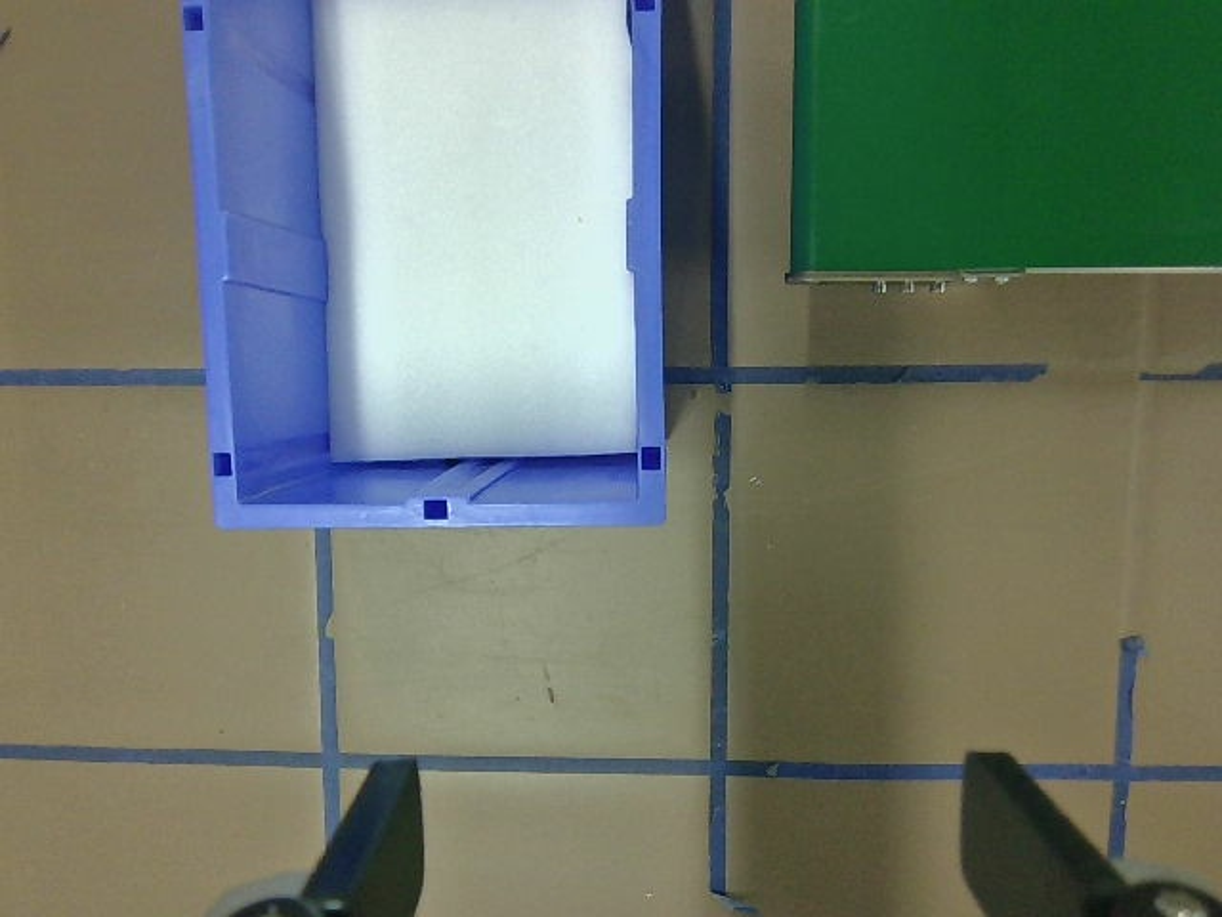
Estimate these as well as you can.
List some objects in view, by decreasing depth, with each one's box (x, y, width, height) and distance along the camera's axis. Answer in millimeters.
- white foam sheet: [315, 0, 321, 460]; 479 mm
- green box: [789, 0, 433, 283]; 424 mm
- blue plastic bin: [183, 0, 483, 529]; 410 mm

